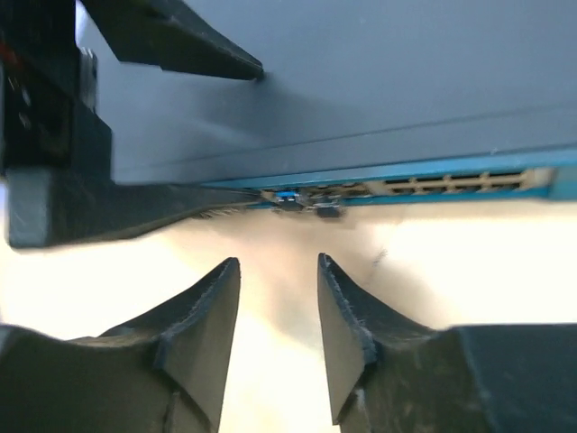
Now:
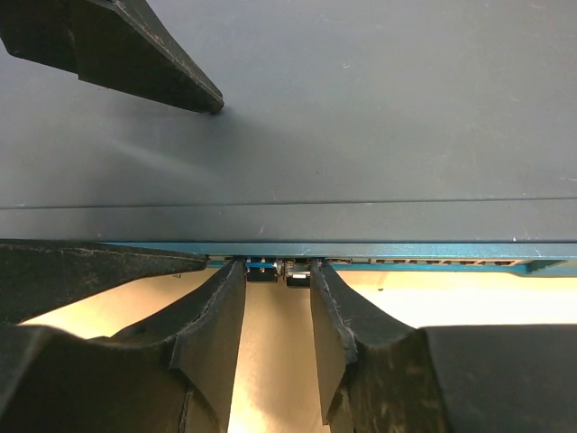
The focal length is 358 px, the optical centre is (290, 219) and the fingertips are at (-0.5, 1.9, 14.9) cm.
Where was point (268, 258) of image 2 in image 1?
[293, 187]
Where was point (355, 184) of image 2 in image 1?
[359, 120]
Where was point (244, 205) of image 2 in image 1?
[275, 147]
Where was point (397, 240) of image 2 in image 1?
[392, 162]
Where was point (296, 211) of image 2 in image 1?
[312, 147]
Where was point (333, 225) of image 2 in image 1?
[340, 155]
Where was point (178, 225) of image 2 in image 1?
[225, 169]
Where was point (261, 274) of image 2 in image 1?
[290, 202]
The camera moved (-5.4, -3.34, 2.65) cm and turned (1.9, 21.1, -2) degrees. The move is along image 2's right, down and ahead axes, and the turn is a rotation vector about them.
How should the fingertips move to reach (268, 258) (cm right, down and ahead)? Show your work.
Same point in image 1: (293, 187)
Lens distortion: small
With the camera's turn undone = (293, 187) rotated by (-1.9, -21.1, 2) degrees = (157, 195)
Parallax in x = 157 - 268 = -111 px
Pixels from centre = 157 - 290 = -133 px
Depth = (focal length · move right - pixels from centre · move ahead) / parallax = (358 · (-5.4) - (-133) · 2.65) / (-111) = (-1933.2 - (-352.45)) / (-111) = -1580.75 / (-111) = 14.2 cm
Right of the camera = (x - centre x) · depth / focal length = (268 - 290) · 14.2 / 358 = -0.9 cm
Down from the camera = (y - centre y) · depth / focal length = (258 - 219) · 14.2 / 358 = 1.5 cm
Offset = (right, down, depth) - fingertips = (-0.9, 1.5, 14.2) - (-0.5, 1.9, 14.9) = (-0.4, -0.4, -0.7) cm
Between the fingers? yes
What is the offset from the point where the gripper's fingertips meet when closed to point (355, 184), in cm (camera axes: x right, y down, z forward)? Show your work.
Same point in image 1: (359, 120)
Lens distortion: small
With the camera's turn undone = (359, 120) rotated by (-1.9, -21.1, 2) degrees = (229, 133)
Parallax in x = 229 - 355 = -126 px
Pixels from centre = 229 - 290 = -61 px
Depth = (focal length · move right - pixels from centre · move ahead) / parallax = (358 · (-5.4) - (-61) · 2.65) / (-126) = (-1933.2 - (-161.65)) / (-126) = -1771.55 / (-126) = 14.1 cm
Right of the camera = (x - centre x) · depth / focal length = (355 - 290) · 14.1 / 358 = 2.6 cm
Down from the camera = (y - centre y) · depth / focal length = (184 - 219) · 14.1 / 358 = -1.4 cm
Offset = (right, down, depth) - fingertips = (2.6, -1.4, 14.1) - (-0.5, 1.9, 14.9) = (3.1, -3.3, -0.8) cm
Between the fingers? no
